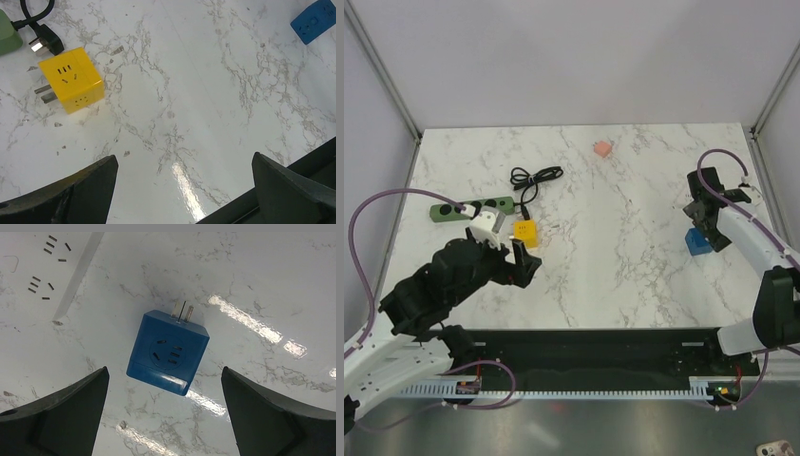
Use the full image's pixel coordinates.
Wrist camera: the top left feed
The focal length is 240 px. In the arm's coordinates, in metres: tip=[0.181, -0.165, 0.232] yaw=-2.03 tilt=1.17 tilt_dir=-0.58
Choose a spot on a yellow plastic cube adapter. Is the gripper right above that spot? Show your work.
Yellow plastic cube adapter: pixel (70, 80)
Where the gripper would land: (143, 183)
Error right in the image: about -0.103 m
Error up in the image: about 0.121 m
Image right, in the arm's axes = (cos(yaw), sin(yaw)) = (cos(-2.03), sin(-2.03)) = (-0.443, -0.896)
Image up, in the arm's axes = (-sin(yaw), cos(yaw)) = (0.896, -0.443)
Move = error right * image right + error up * image up = -0.103 * (-0.443, -0.896) + 0.121 * (0.896, -0.443) = (0.154, 0.039) m
Target = tip + move = (0.181, -0.165) + (0.154, 0.039) = (0.335, -0.126) m
Distance to move = sqrt(0.154^2 + 0.039^2) = 0.159 m
Lined up (within 0.02 m)? 0.159 >= 0.02, so no
